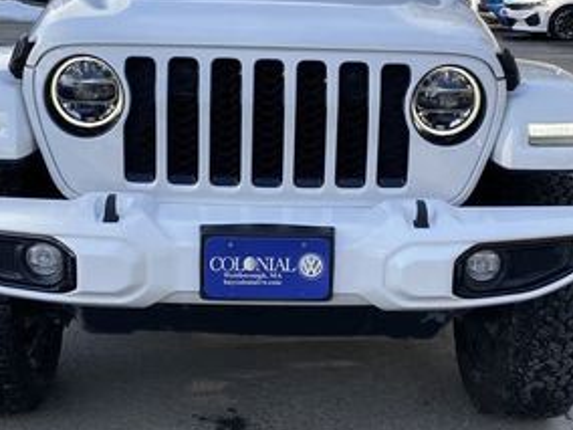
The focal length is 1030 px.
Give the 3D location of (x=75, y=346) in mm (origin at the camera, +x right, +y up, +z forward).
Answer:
(-841, -522, 4122)

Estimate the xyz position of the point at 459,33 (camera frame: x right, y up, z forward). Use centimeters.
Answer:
(51, 53, 301)

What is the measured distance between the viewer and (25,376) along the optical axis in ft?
10.8

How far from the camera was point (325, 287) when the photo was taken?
9.04 ft

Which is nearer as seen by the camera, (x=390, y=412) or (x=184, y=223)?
(x=184, y=223)

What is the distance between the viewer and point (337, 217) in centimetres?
281

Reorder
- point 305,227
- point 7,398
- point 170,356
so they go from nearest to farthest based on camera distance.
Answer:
point 305,227 < point 7,398 < point 170,356

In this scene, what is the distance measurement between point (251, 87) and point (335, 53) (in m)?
0.26

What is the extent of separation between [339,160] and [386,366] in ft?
4.23

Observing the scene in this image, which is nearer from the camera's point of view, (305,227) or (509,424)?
(305,227)

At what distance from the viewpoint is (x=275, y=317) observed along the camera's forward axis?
113 inches

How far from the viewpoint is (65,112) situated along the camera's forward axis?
291cm

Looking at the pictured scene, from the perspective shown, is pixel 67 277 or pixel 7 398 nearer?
pixel 67 277

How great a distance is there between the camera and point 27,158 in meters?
3.01

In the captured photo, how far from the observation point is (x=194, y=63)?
2.86 metres

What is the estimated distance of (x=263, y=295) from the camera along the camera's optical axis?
2751 mm

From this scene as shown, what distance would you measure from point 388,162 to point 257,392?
1.16 m

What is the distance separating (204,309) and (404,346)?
1.51 m

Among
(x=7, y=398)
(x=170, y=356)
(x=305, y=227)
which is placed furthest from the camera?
(x=170, y=356)

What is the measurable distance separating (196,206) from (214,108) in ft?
0.95

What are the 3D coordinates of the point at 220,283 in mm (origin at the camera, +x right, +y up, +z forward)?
(-174, -182, 2739)

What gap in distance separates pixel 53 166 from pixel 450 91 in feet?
3.81

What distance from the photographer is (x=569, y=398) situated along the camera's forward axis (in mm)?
3294
